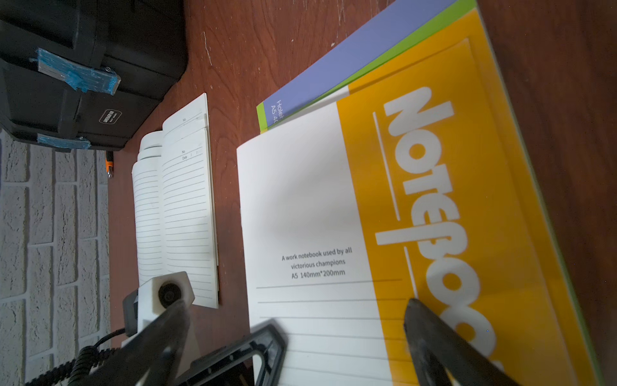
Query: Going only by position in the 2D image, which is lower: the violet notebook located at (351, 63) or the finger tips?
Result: the finger tips
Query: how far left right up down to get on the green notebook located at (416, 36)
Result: right: 62 mm and up: 105 mm
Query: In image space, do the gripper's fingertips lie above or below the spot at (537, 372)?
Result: above
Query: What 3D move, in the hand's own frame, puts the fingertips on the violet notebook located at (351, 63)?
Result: right: 32 mm, up: 94 mm and forward: 98 mm
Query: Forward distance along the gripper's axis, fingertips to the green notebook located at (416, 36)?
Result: 76 mm
